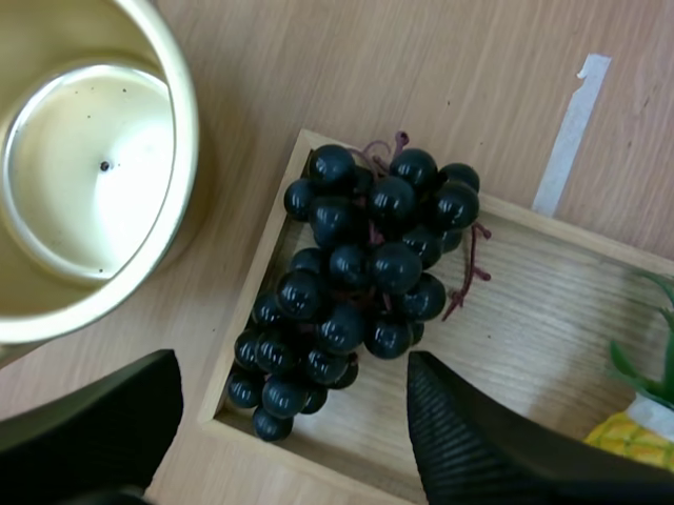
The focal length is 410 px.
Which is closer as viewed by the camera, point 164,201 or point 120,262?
point 164,201

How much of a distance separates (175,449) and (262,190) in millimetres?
159

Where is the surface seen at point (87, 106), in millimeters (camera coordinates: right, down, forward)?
(-147, -88, 236)

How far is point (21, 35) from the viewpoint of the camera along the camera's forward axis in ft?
0.672

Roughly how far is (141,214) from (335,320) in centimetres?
14.2

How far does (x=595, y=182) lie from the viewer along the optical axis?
0.700 feet

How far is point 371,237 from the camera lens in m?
0.175

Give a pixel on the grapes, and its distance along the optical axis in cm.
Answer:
(362, 285), 16.7 cm

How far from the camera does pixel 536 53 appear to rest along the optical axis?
21.6cm

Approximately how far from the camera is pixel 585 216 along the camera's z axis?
21.4cm

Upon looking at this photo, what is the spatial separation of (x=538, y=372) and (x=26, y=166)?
1.020 ft

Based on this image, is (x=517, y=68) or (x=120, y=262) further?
(x=120, y=262)

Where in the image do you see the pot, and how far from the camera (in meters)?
[90,179], 0.238 meters

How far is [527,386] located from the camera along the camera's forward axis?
0.209 meters

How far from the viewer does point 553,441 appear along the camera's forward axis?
0.066m

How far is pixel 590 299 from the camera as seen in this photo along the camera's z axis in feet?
0.675

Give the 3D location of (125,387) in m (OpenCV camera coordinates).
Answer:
(-0.046, 0.028, 0.087)

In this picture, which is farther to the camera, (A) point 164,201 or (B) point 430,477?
(A) point 164,201

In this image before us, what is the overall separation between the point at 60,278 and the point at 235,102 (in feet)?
0.471
